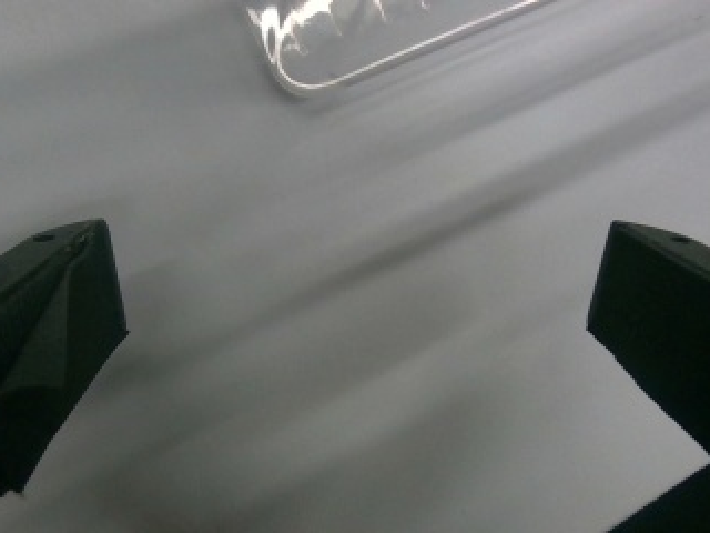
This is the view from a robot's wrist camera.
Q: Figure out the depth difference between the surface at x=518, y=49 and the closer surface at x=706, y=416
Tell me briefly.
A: Around 0.049 m, I think.
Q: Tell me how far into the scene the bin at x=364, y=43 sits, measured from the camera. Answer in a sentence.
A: The depth is 0.113 m.
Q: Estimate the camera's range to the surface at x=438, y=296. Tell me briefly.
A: About 0.115 m from the camera.
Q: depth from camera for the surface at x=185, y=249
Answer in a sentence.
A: Its depth is about 0.102 m.
